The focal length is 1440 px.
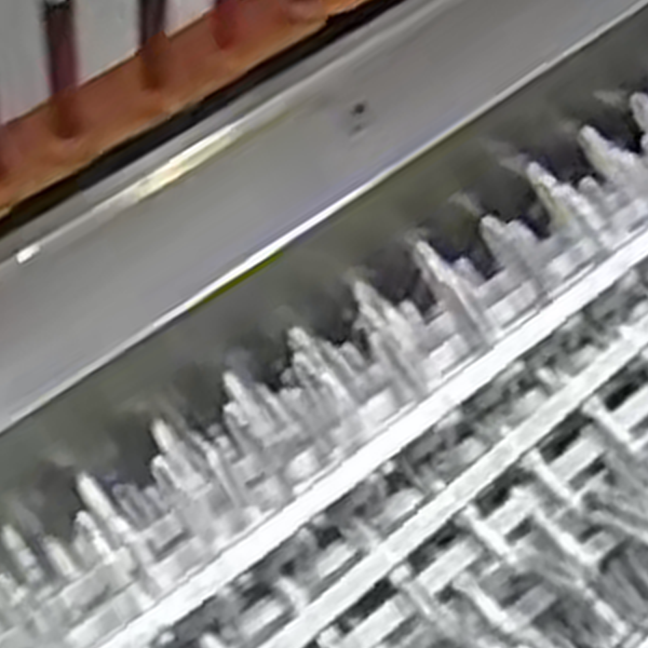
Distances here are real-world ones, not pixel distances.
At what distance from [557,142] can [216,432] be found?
1.012 feet

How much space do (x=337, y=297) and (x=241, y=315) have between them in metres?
0.065

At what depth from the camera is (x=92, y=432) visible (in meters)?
0.754

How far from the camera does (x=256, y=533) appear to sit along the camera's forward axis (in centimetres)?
68.0

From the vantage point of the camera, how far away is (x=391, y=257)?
2.777ft

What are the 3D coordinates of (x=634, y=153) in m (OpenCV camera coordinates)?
(0.180, -0.099, 0.841)

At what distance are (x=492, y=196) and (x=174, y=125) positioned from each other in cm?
24.1

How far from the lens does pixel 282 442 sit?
721 millimetres

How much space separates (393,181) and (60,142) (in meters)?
0.223

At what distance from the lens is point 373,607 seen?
67.6 cm

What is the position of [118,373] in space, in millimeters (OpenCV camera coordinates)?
(-108, 26, 754)

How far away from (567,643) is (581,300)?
172mm

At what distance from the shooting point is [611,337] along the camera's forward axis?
77.1 centimetres

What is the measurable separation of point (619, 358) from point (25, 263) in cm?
30.5

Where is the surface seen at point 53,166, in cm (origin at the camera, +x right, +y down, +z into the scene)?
(-13.4, -7.8, 70.4)

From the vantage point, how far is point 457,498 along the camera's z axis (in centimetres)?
69.8

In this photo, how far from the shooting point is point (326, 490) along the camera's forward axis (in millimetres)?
697

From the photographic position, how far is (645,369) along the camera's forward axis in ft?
2.485
